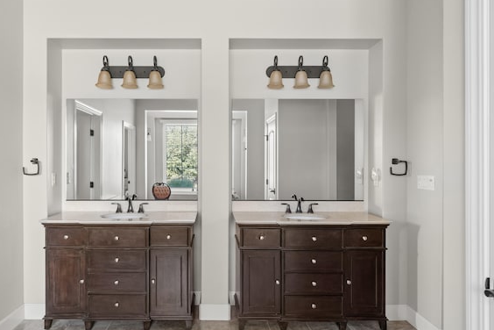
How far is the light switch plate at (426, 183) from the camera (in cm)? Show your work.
Edge pixels: (416, 182), (434, 182)
True size ≈ 13.9 cm
Size in pixels = 434 - 416 = 18 px
Focal length ≈ 390 px
Distance = focal length · true size / size in pixels = 390 · 13.9 / 18 = 301.2 cm
